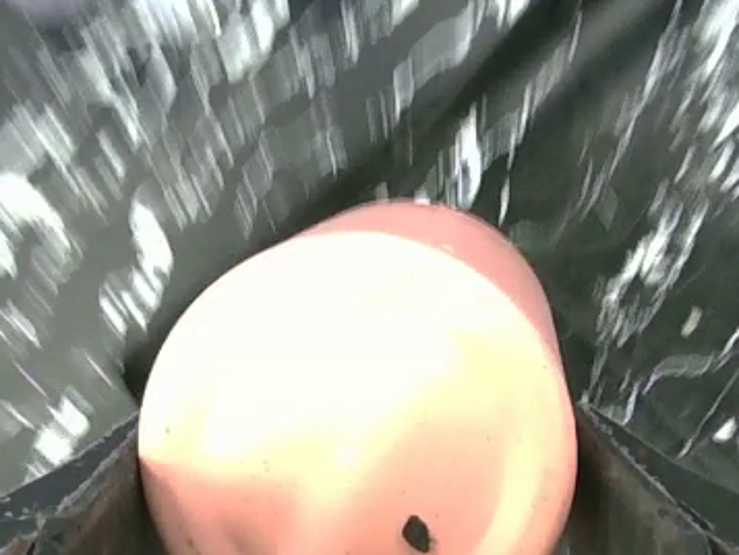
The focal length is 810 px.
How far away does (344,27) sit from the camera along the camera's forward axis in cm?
43.8

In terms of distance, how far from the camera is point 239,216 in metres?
0.420

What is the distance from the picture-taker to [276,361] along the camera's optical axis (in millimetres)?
110

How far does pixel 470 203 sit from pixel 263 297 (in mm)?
296

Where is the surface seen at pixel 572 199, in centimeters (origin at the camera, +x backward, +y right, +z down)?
(-38.8, 9.7, -3.7)

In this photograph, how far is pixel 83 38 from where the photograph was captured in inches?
18.51

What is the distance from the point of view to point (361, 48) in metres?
0.433

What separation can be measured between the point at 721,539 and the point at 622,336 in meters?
0.296

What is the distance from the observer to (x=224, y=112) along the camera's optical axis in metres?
0.439

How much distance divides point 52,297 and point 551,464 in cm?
37.4

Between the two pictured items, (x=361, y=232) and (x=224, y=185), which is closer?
(x=361, y=232)

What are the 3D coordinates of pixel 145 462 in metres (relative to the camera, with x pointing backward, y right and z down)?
(-0.114, -0.031, 0.026)

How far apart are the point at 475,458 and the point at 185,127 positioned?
367 millimetres

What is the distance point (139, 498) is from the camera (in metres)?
0.111

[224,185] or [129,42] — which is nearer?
[224,185]

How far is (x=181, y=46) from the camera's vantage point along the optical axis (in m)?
0.456

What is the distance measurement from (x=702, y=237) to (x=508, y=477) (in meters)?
0.300

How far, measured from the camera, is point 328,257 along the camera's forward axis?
0.361 ft

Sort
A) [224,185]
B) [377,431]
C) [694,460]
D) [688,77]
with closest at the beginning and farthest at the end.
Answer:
[377,431]
[694,460]
[688,77]
[224,185]

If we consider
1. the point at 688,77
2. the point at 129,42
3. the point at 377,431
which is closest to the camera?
the point at 377,431

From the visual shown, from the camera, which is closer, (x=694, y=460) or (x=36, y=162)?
(x=694, y=460)

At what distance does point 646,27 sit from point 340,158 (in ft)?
0.544

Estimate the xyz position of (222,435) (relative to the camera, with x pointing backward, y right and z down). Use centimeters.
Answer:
(-11.0, -2.0, 2.2)
